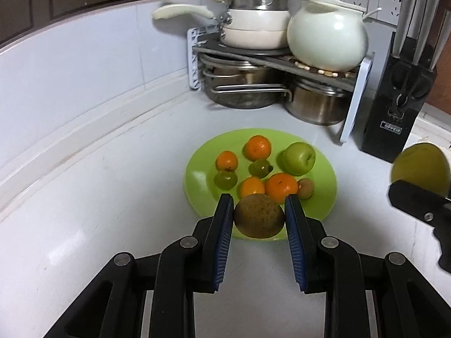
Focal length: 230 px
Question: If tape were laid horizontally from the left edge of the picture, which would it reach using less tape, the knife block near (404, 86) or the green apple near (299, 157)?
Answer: the green apple

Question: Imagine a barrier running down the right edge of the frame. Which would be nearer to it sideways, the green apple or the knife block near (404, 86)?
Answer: the knife block

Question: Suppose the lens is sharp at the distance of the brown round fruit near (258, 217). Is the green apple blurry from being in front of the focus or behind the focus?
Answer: behind the focus

